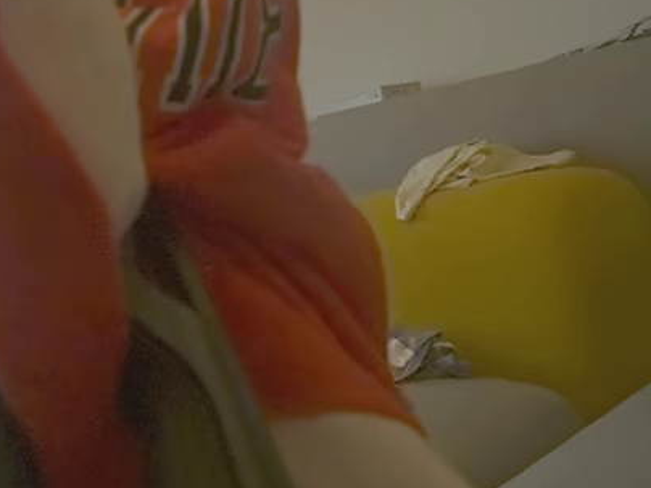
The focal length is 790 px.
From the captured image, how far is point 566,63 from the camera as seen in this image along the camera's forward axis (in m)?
1.573

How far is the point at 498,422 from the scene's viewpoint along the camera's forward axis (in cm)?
123.0

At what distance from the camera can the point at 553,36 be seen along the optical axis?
1.786 metres

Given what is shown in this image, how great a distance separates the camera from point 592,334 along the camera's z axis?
1424 millimetres

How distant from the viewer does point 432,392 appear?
1.306 m

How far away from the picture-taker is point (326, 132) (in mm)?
1846

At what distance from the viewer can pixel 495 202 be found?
1470mm

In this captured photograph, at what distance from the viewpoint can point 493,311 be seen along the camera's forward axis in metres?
1.476

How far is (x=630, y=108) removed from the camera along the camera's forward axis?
5.041 feet
